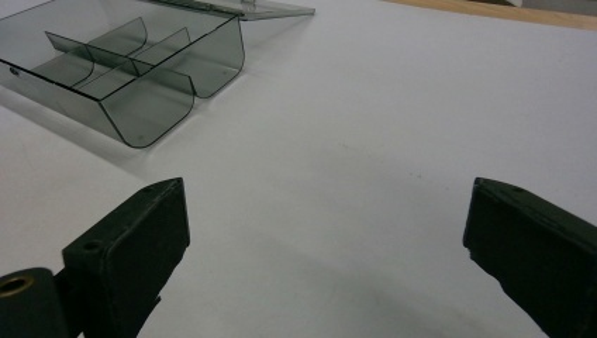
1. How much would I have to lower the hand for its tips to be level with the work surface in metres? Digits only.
0.043
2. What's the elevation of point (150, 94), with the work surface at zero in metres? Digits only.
0.032
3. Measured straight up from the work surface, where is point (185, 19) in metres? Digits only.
0.032
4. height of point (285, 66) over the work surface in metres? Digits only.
0.000
